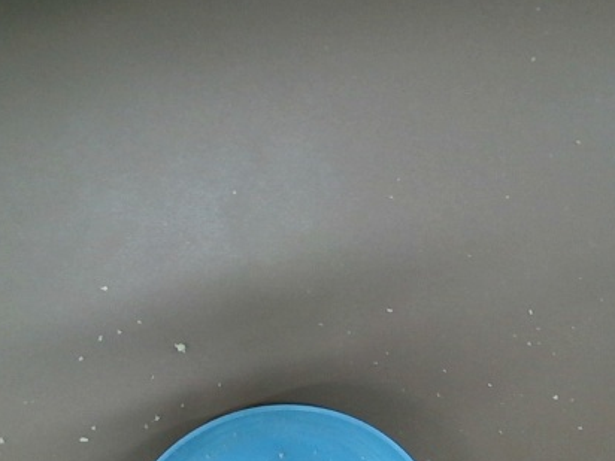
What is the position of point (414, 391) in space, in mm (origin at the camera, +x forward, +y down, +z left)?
(360, 102, -67)

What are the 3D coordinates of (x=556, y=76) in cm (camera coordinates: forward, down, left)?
(37.8, -9.5, -15.5)

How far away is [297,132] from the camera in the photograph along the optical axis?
1.165 feet

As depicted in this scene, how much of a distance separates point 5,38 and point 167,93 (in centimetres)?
9.7

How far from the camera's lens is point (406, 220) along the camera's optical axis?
1.190 ft

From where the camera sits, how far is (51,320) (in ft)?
1.088

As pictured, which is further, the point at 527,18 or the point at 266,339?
the point at 527,18

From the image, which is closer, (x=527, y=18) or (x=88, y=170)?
(x=88, y=170)

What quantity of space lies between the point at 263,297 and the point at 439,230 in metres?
0.117

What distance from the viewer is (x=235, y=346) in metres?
0.346

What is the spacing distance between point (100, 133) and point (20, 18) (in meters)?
0.079

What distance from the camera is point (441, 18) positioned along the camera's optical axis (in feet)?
1.212

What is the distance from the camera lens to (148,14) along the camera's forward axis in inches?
13.59

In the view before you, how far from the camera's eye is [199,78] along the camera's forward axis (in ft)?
1.142

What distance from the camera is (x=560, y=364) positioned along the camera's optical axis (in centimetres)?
37.3

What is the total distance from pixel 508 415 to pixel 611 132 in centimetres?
19.2

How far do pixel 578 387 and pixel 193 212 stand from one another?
10.64 inches

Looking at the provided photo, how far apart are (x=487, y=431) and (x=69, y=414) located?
0.857 feet

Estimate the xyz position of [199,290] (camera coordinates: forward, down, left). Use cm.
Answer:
(34.4, 3.6, 6.5)

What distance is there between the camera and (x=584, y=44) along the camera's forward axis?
381 mm
